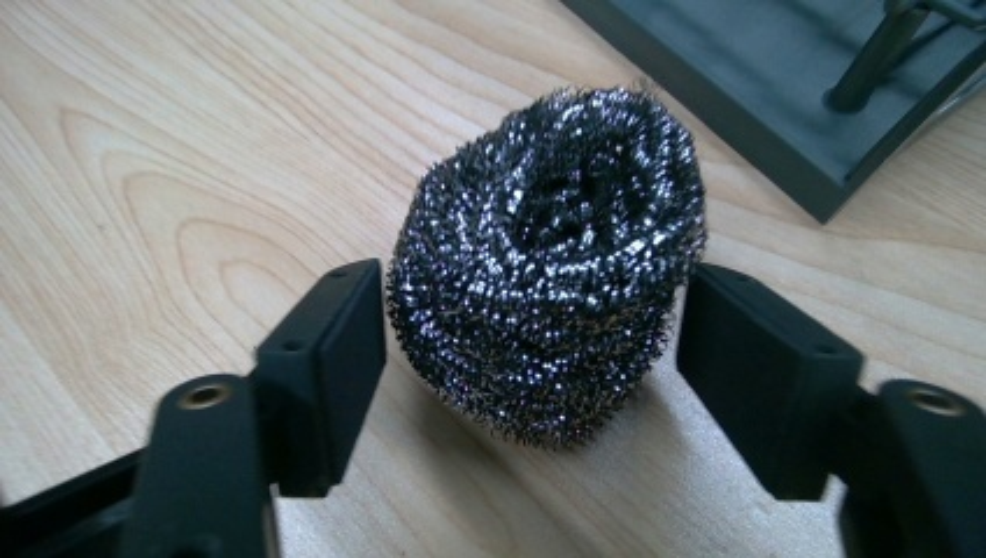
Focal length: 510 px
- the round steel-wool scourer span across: 44mm
